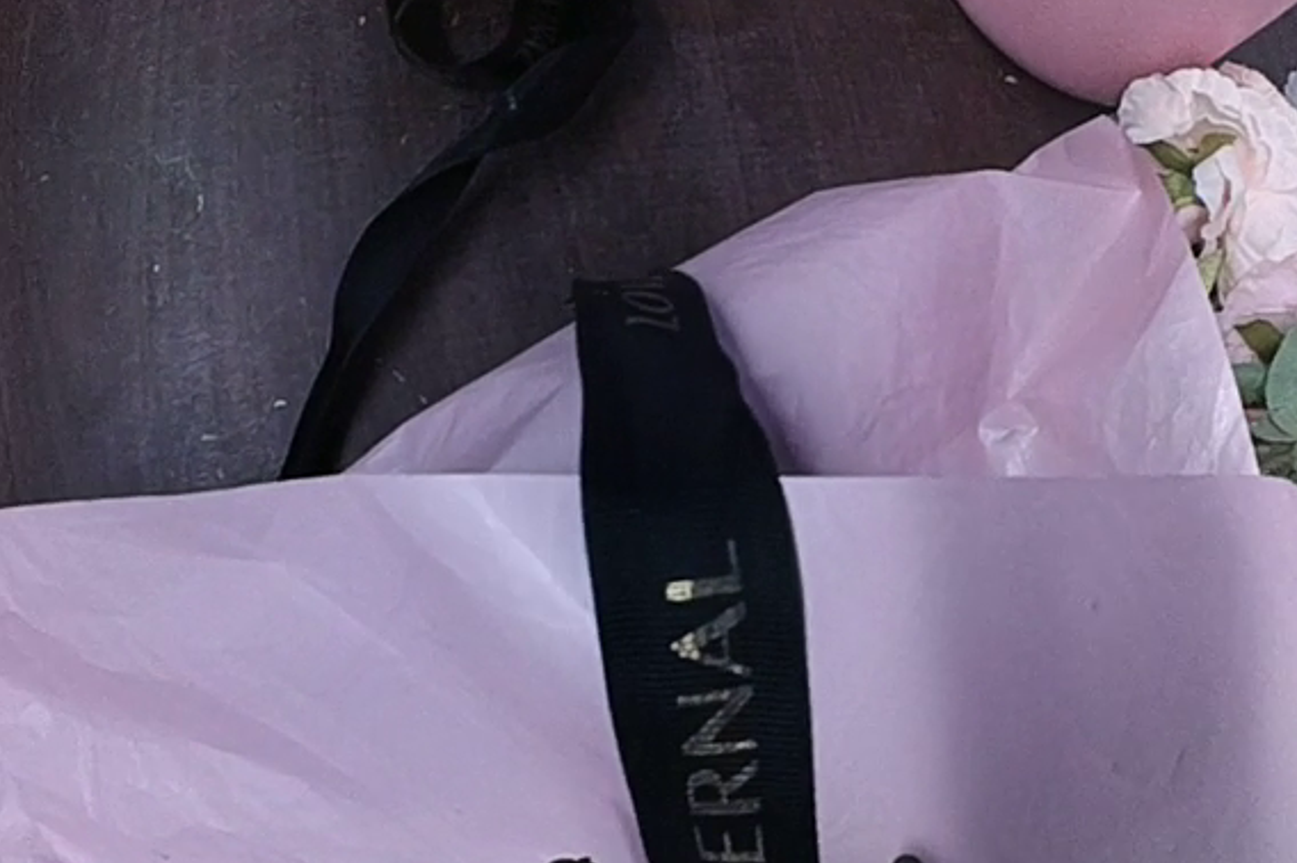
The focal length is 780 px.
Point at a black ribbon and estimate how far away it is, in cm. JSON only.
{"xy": [690, 533], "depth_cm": 9.3}
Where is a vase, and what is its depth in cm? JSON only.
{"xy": [1090, 12], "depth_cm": 19.6}
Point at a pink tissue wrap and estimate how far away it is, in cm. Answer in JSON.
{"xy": [297, 724], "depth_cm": 11.6}
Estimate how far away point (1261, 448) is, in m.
0.178
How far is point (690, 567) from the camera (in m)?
0.092
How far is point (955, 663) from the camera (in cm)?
9.5
